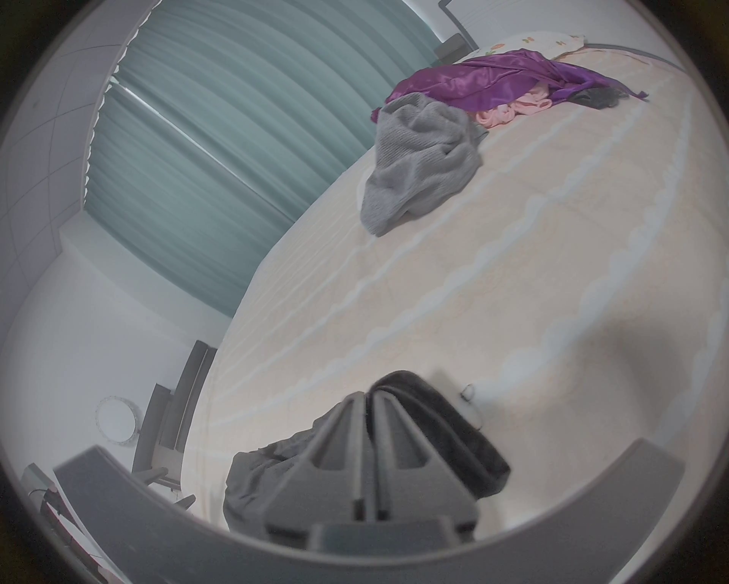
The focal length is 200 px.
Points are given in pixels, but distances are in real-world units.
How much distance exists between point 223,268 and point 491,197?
225.3 cm

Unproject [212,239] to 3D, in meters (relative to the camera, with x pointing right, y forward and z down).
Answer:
(-1.415, 1.522, -0.490)

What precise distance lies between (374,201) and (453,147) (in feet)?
0.383

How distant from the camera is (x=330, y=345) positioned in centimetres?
20.7

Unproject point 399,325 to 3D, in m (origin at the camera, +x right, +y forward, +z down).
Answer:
(0.029, 0.157, 0.027)

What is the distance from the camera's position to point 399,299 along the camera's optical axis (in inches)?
6.79

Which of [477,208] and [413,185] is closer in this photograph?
[477,208]

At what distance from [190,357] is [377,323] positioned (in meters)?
2.505

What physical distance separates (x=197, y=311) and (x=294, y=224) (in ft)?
6.112

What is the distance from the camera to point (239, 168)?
45.46 inches

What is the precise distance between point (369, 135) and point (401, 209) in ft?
4.380

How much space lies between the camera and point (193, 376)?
61.66 inches

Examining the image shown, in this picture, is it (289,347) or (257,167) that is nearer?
(289,347)

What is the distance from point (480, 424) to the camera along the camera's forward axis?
0.264 feet

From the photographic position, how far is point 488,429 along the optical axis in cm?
7.6

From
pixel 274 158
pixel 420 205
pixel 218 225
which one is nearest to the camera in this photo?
pixel 420 205

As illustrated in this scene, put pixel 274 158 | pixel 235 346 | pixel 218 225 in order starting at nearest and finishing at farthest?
pixel 235 346, pixel 274 158, pixel 218 225

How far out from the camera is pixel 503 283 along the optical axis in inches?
4.42

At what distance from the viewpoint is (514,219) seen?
4.93 inches

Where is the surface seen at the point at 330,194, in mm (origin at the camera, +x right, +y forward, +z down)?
(-155, 846, -453)

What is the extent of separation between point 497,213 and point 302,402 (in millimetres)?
261

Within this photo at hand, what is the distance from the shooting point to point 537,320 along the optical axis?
0.284 feet

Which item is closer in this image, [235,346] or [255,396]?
[255,396]
